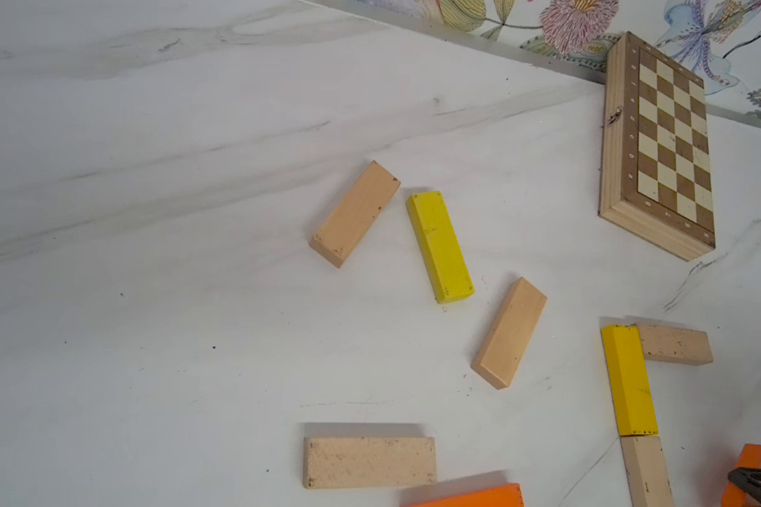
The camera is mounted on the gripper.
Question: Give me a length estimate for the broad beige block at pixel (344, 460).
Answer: 8.8 centimetres

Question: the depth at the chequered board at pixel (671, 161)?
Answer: 45.1 centimetres

